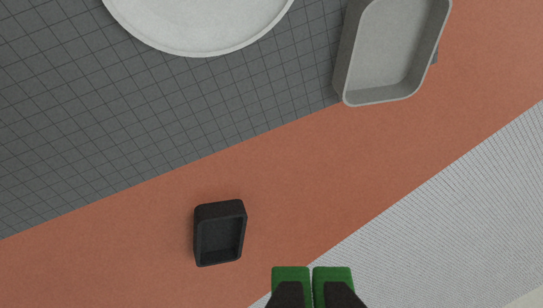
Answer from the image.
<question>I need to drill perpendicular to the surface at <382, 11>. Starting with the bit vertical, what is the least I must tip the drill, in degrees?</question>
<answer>0</answer>
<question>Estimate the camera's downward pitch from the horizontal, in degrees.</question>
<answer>41</answer>
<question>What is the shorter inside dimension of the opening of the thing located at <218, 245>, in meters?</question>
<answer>0.049</answer>
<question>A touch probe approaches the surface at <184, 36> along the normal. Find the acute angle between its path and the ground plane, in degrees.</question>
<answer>68</answer>
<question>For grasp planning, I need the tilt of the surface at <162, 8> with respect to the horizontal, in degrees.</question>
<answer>0</answer>
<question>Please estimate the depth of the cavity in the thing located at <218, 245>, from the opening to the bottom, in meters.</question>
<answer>0.018</answer>
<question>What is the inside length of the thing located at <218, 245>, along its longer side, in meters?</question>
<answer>0.090</answer>
